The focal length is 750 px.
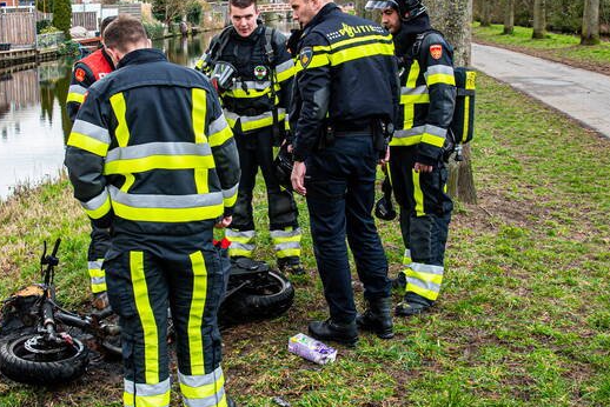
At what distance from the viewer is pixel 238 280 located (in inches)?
189

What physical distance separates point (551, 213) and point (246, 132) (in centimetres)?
323

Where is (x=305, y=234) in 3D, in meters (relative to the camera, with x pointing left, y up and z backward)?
(0.00, -0.28, -6.78)

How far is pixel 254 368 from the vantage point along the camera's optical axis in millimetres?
4238

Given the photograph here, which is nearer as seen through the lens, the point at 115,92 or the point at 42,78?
the point at 115,92

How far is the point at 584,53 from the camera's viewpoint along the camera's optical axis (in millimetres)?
25063

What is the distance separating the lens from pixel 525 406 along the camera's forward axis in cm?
377

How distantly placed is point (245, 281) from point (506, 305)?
68.0 inches

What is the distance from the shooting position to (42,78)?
31.8 meters

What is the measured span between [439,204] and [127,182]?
2.38 meters

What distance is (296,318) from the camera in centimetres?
494

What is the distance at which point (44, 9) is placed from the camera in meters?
51.7

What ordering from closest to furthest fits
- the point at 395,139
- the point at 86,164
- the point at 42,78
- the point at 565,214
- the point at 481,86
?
the point at 86,164
the point at 395,139
the point at 565,214
the point at 481,86
the point at 42,78

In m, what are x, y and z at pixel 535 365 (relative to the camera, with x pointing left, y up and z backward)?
(-1.24, -0.87, -4.22)

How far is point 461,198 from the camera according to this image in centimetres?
732

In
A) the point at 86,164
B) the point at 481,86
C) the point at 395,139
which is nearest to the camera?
the point at 86,164

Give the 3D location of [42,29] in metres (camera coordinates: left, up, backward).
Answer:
(17.06, 11.29, -46.90)

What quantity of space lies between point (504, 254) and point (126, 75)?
3747 millimetres

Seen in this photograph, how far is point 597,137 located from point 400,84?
7.22 metres

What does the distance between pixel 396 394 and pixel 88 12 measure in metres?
57.8

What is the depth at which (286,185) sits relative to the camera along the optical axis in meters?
5.91

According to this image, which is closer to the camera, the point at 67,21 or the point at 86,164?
the point at 86,164
